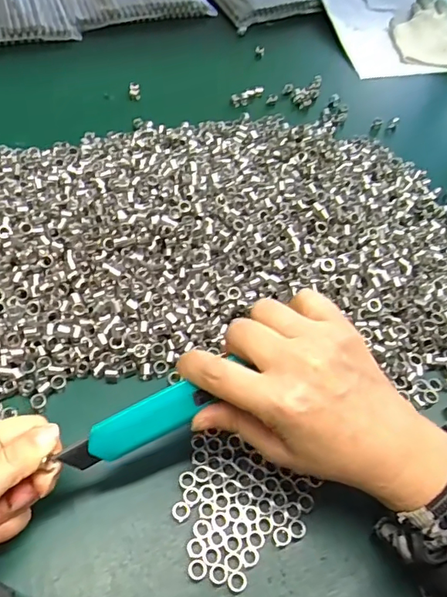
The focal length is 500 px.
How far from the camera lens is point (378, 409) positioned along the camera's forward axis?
0.852 ft

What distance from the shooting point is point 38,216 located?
39.9 cm

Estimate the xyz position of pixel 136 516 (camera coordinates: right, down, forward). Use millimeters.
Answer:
(-53, 134, 302)

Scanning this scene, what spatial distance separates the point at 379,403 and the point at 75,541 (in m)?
0.194

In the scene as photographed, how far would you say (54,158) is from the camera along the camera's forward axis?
461mm

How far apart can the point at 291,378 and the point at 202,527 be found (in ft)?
0.390

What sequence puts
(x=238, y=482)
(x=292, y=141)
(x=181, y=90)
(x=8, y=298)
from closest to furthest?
(x=238, y=482), (x=8, y=298), (x=292, y=141), (x=181, y=90)

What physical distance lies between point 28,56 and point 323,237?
41.8 cm

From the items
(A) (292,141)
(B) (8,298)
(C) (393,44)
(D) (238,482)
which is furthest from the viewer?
(C) (393,44)

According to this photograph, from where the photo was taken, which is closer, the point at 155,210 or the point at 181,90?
the point at 155,210

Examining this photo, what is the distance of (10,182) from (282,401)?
324 millimetres

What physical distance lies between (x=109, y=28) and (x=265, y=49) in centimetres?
19.8

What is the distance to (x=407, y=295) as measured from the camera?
39.6cm

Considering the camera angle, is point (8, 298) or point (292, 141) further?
point (292, 141)

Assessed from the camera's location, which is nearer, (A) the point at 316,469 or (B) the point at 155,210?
(A) the point at 316,469

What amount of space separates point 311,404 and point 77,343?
0.608 ft

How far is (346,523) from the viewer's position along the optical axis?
0.306m

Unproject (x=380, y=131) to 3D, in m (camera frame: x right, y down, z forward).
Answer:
(0.177, -0.188, 0.565)

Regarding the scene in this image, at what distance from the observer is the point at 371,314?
38.1 centimetres

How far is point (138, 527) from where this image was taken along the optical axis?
29.9cm

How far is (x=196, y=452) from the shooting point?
322 millimetres

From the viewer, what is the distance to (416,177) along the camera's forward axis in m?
0.493

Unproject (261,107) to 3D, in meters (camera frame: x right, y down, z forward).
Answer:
(0.043, -0.216, 0.568)
